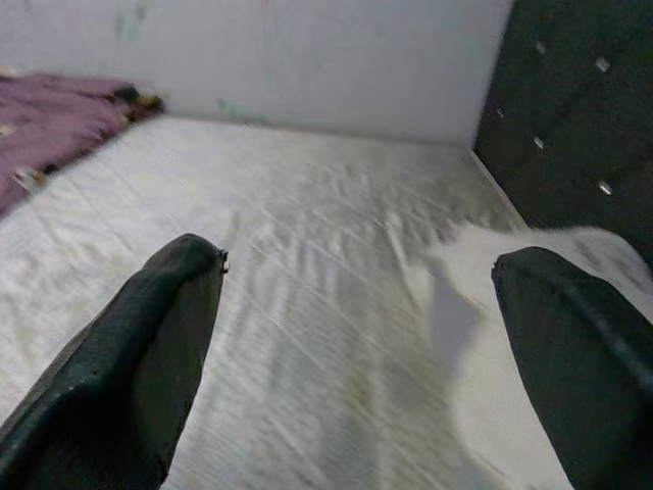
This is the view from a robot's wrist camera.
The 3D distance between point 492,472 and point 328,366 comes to 10 in.
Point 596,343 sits 3 in from the camera.
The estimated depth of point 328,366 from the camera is 22 in.
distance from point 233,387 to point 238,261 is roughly 11 in
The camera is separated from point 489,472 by 14 in.
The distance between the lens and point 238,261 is 30 in.
